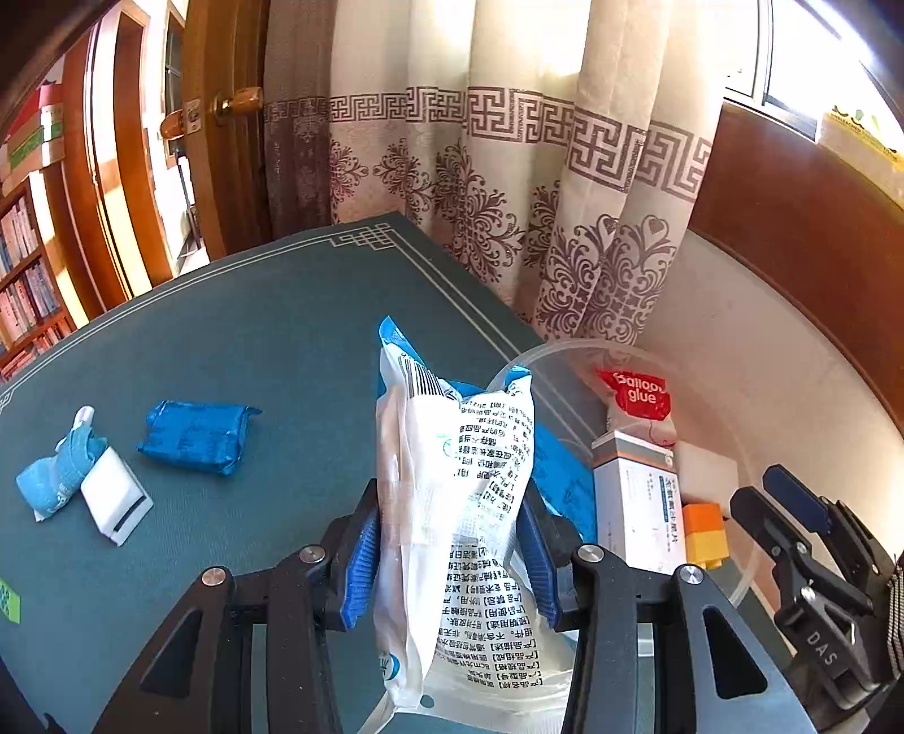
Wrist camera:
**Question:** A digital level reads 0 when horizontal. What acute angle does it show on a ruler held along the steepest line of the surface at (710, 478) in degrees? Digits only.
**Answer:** 6

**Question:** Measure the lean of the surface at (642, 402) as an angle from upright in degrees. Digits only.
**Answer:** 86

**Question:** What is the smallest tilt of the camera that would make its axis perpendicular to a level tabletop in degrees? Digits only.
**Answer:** 44

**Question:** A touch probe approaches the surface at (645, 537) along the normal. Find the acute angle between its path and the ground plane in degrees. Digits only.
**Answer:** 71

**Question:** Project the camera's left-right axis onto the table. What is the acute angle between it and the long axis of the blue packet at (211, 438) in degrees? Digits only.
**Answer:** 2

